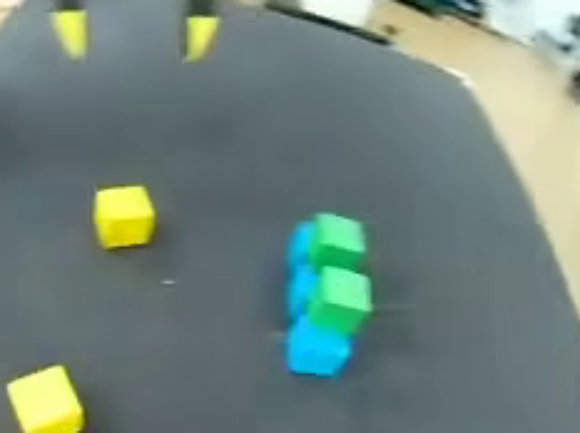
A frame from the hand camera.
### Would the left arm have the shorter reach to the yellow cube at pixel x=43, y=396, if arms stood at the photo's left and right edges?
yes

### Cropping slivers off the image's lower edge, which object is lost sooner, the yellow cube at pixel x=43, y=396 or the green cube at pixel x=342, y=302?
the yellow cube

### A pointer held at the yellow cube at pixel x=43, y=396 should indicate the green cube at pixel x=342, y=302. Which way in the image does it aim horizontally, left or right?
right

